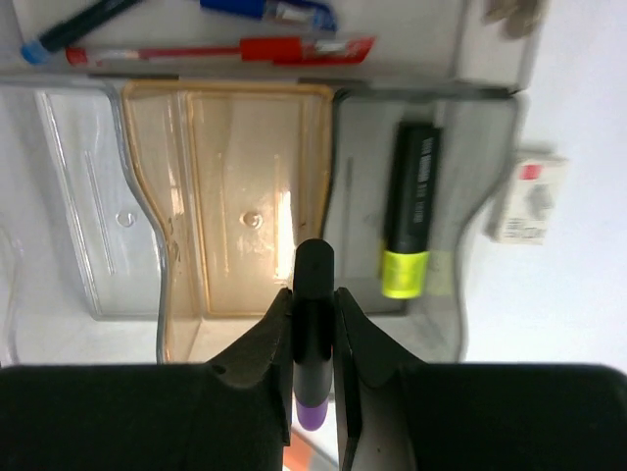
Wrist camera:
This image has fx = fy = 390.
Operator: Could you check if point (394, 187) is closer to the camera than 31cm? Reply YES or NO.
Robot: YES
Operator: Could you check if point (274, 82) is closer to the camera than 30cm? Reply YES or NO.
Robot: YES
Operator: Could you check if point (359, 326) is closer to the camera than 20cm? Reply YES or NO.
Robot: YES
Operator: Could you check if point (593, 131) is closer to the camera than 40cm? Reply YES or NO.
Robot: YES
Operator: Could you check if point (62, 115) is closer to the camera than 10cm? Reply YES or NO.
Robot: NO
